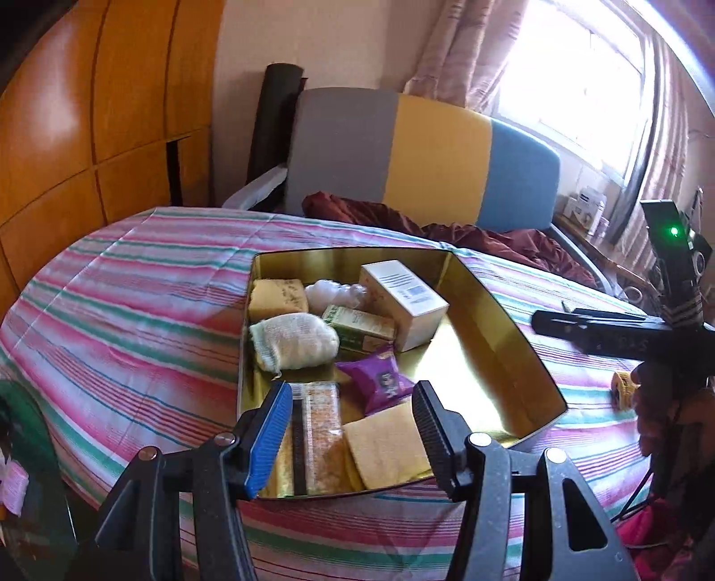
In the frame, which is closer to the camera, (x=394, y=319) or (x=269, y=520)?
(x=269, y=520)

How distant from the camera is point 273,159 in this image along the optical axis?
3.152 feet

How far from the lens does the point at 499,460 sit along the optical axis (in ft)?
0.204

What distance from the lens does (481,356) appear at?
296 millimetres

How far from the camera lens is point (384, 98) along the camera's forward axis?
0.791 meters

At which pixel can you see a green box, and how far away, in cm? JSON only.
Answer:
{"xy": [358, 328], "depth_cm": 26.4}

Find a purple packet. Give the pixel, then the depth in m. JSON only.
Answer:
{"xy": [380, 380], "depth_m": 0.215}

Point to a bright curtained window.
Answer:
(581, 89)

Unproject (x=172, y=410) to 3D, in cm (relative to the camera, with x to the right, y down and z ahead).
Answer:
(-16.5, 9.1, 20.2)

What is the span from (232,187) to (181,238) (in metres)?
0.968

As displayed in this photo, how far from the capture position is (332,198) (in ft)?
1.963

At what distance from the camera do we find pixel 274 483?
154mm

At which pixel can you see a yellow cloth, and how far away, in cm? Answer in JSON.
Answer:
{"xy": [384, 442], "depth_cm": 17.0}

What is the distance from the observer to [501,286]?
1.407ft

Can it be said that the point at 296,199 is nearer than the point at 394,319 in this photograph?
No

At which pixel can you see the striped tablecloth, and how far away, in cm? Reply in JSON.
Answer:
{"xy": [134, 290], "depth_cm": 31.4}

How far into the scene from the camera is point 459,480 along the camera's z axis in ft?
0.207

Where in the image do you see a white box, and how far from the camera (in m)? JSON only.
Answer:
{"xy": [402, 304], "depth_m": 0.268}

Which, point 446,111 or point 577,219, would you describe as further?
point 577,219

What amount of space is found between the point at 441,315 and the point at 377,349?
8.1 cm

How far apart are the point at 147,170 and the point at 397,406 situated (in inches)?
43.12

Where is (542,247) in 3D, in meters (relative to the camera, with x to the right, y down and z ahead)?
(0.571, -0.190, 0.661)

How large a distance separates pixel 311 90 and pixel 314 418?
111.2cm
